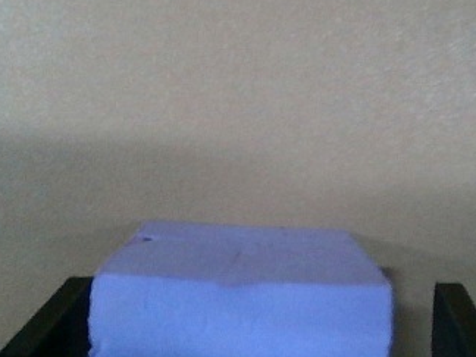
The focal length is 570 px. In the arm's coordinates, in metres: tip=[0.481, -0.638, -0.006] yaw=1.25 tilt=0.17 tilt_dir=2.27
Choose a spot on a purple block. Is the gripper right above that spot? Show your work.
Purple block: at (243, 332)
Spot straight below the gripper: (267, 311)
Offset right in the image ~ -0.005 m
Offset up in the image ~ 0.013 m (measured parallel to the ground, though from here the point appears below the landing spot)
Image right, in the arm's axes = (cos(yaw), sin(yaw)) = (cos(1.25), sin(1.25)) = (0.315, 0.949)
Image up, in the arm's axes = (-sin(yaw), cos(yaw)) = (-0.949, 0.315)
Move = offset right * image right + offset up * image up = -0.005 * (0.315, 0.949) + 0.013 * (-0.949, 0.315) = (-0.014, -0.001) m
Target = tip + move = (0.481, -0.638) + (-0.014, -0.001) = (0.467, -0.639) m
Distance to move = sqrt((-0.014)**2 + (-0.001)**2) = 0.014 m
Lined up (within 0.02 m)? 0.014 < 0.02, so yes
